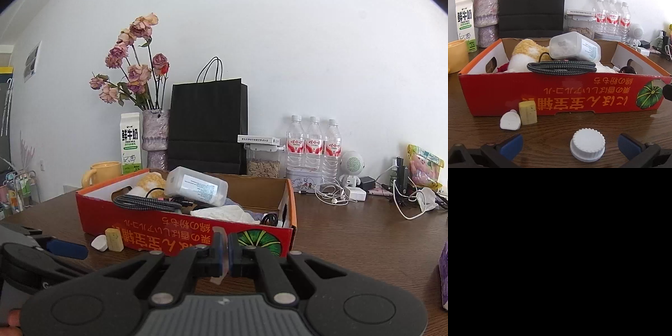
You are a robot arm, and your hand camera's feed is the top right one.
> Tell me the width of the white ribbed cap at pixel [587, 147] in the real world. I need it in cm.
~4 centimetres
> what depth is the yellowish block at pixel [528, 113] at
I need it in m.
~0.19 metres
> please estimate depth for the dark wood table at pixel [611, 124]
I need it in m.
~0.21 metres
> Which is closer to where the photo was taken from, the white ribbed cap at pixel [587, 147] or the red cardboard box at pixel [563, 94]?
the white ribbed cap
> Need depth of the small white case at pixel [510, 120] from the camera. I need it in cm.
~18 centimetres
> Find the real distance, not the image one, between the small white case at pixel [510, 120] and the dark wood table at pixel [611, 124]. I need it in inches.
~6 inches
